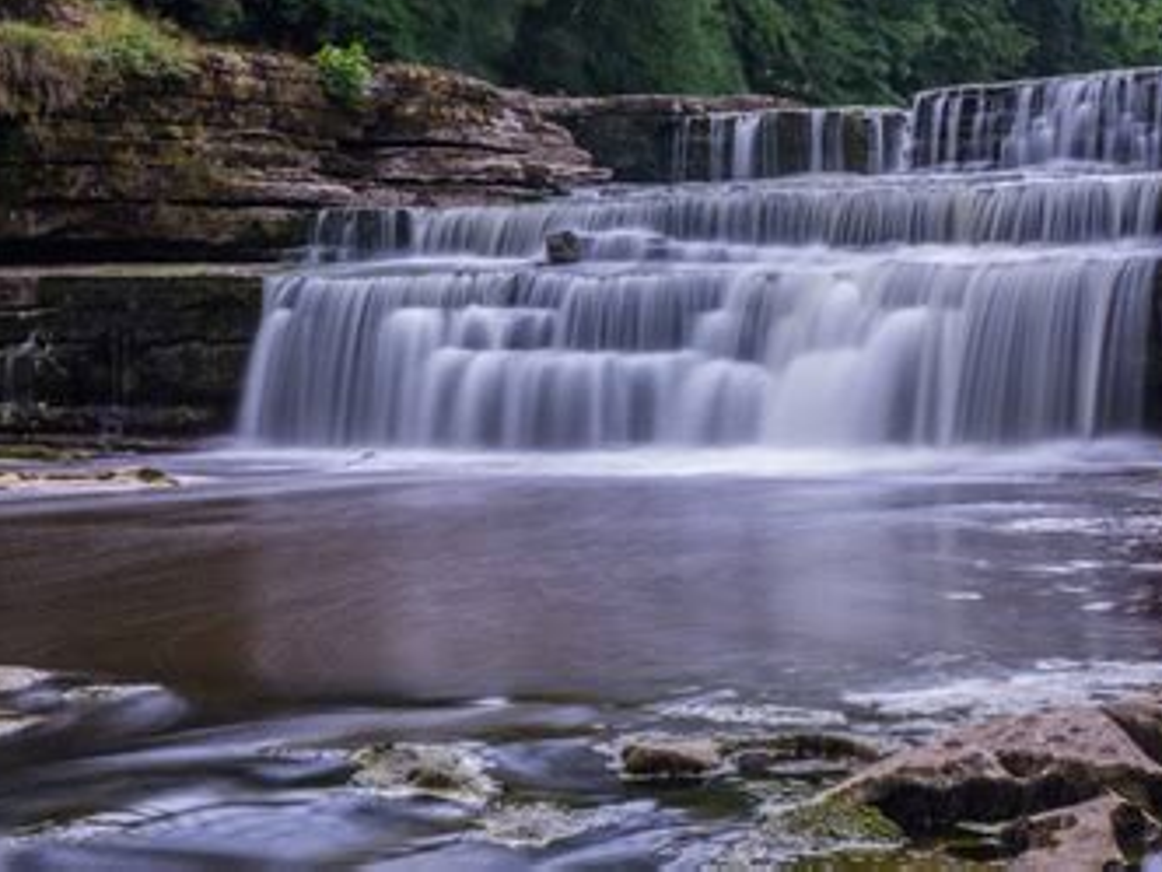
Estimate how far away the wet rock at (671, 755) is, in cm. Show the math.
Endpoints: (618, 757), (724, 757)
True size ≈ 26.0 cm
Apparent size = 724 − 618 = 106 px
Focal length ≈ 1670 px
Distance = focal length × true size / apparent size = 1670 × 26.0 / 106 = 409.6 cm
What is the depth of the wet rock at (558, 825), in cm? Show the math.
Endpoints: (476, 821), (621, 820)
True size ≈ 32.2 cm
Apparent size = √((621 − 476)² + (821 − 820)²) = 145 px
Distance = focal length × true size / apparent size = 1670 × 32.2 / 145 = 370.9 cm
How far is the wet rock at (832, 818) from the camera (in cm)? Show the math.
Endpoints: (776, 824), (900, 827)
True size ≈ 26.4 cm
Apparent size = √((900 − 776)² + (827 − 824)²) = 124 px
Distance = focal length × true size / apparent size = 1670 × 26.4 / 124 = 355.5 cm
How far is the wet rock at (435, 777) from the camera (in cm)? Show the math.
Endpoints: (349, 758), (502, 785)
True size ≈ 38.1 cm
Apparent size = √((502 − 349)² + (785 − 758)²) = 155 px
Distance = focal length × true size / apparent size = 1670 × 38.1 / 155 = 410.5 cm
